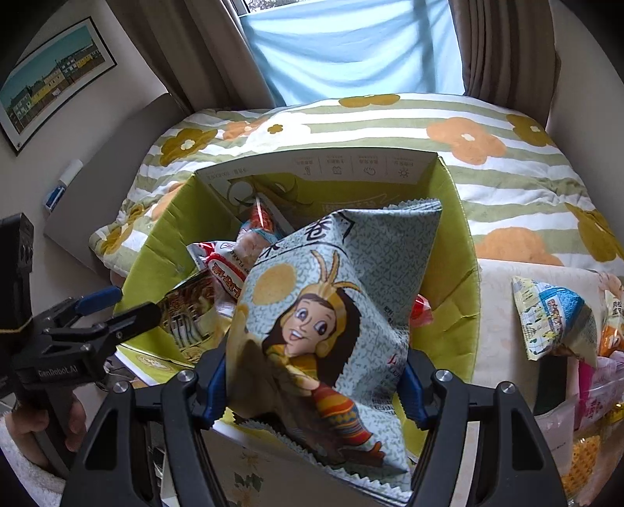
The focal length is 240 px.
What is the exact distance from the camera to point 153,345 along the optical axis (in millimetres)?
223

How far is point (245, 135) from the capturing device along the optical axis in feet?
3.076

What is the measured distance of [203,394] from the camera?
69 mm

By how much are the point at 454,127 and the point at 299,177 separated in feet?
2.493

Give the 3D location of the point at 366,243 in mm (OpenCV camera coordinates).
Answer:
(21, -9, 90)

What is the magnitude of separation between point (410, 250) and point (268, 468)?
263 millimetres

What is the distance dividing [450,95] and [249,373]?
3.983 feet

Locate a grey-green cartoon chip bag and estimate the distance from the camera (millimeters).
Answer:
(335, 304), 74 millimeters

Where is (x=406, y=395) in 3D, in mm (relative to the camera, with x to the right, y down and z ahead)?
(38, 51, 80)

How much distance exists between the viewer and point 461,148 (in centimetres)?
59.0

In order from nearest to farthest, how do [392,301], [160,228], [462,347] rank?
[392,301] < [462,347] < [160,228]

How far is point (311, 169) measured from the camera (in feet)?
0.803

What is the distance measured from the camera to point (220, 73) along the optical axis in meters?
0.973

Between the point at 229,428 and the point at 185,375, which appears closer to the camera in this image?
the point at 185,375

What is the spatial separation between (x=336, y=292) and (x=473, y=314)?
100 mm

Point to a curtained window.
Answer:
[351, 51]

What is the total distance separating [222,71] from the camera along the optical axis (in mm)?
958

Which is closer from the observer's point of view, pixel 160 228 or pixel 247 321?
pixel 247 321

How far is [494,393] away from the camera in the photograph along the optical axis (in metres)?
0.061
